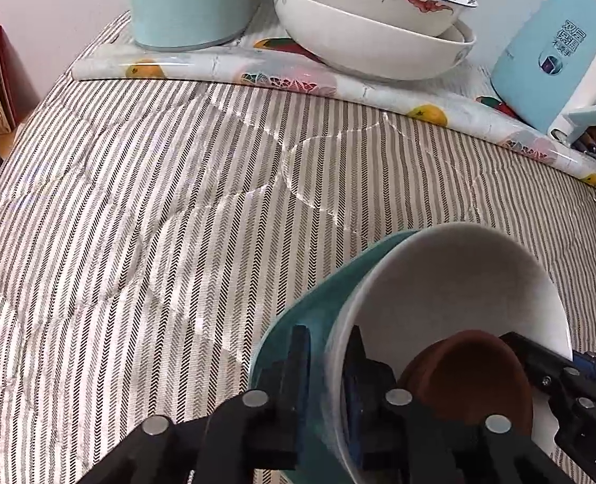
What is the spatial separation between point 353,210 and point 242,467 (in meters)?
0.175

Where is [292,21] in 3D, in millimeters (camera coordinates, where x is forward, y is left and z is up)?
(216, 8, 177)

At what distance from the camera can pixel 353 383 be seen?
0.086m

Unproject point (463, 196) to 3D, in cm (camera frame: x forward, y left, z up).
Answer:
(23.2, -13.0, 3.8)

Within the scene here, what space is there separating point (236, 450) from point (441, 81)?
0.374 meters

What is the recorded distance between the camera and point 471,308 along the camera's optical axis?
0.141m

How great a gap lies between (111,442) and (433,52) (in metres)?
0.333

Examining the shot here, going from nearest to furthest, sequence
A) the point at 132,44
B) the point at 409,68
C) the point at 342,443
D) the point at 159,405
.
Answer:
1. the point at 342,443
2. the point at 159,405
3. the point at 409,68
4. the point at 132,44

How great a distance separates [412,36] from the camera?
186mm

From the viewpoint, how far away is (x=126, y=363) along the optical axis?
0.149 metres

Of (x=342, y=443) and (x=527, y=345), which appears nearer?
(x=342, y=443)

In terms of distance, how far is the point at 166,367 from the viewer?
152mm

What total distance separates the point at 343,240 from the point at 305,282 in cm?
3.7

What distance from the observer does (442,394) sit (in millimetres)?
114

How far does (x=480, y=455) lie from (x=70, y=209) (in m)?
0.248

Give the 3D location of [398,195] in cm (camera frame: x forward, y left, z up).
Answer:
(22.1, -7.1, 3.4)

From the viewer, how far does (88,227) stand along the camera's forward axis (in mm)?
179

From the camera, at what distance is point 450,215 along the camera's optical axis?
0.725 ft

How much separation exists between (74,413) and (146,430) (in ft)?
0.388

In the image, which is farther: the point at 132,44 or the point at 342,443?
the point at 132,44

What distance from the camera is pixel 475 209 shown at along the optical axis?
9.02 inches

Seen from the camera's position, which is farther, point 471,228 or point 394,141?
point 394,141

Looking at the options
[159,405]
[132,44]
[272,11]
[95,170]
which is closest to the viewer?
[159,405]
